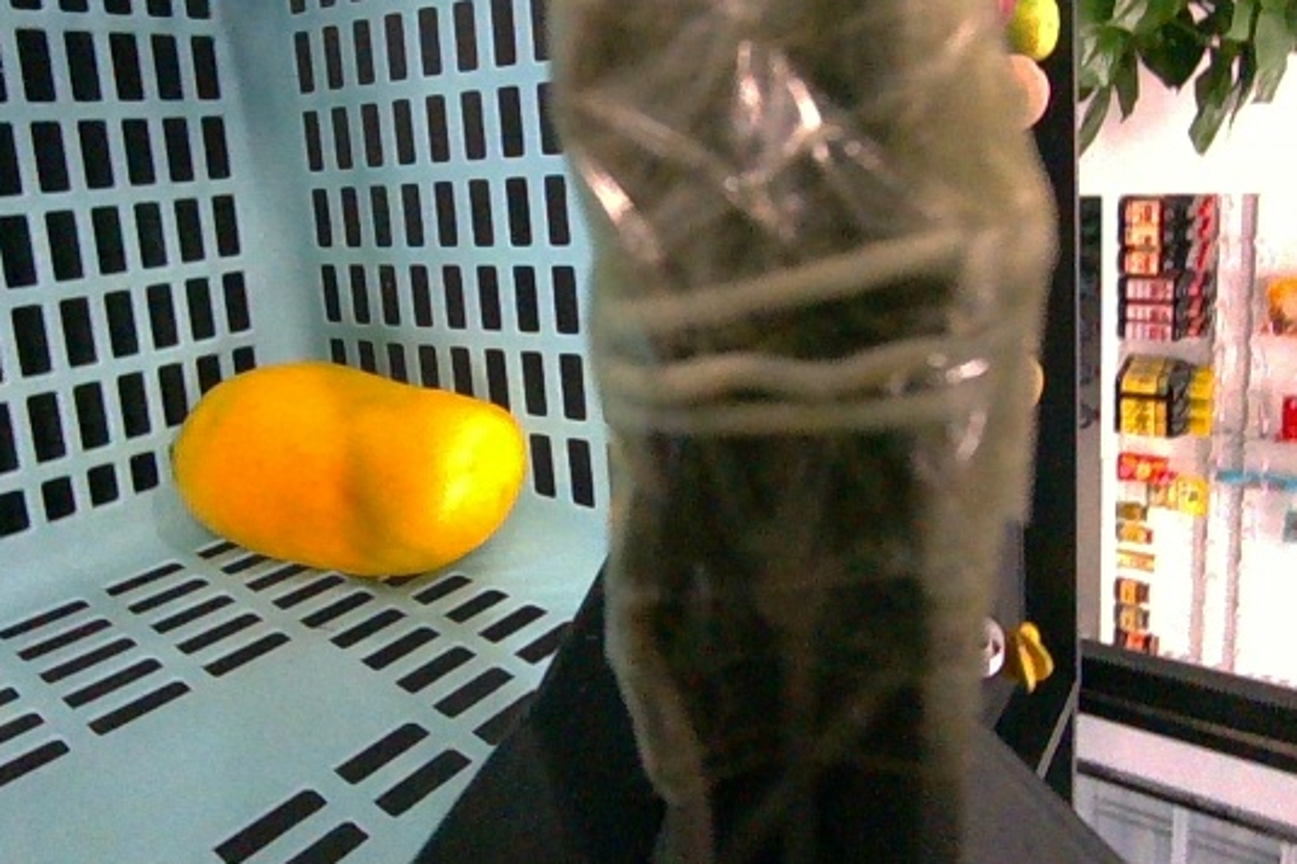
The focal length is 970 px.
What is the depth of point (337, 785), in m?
0.215
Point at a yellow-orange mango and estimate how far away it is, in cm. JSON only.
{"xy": [349, 470], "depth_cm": 29.5}
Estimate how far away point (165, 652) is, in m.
0.265
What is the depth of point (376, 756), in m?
0.224
